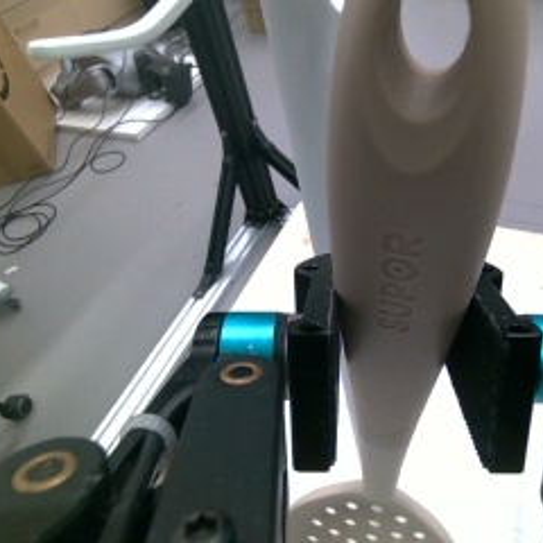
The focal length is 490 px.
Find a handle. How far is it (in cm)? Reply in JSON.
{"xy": [424, 123], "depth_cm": 6.7}
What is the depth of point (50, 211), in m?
1.790
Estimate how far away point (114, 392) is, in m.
1.251
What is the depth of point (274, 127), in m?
1.990
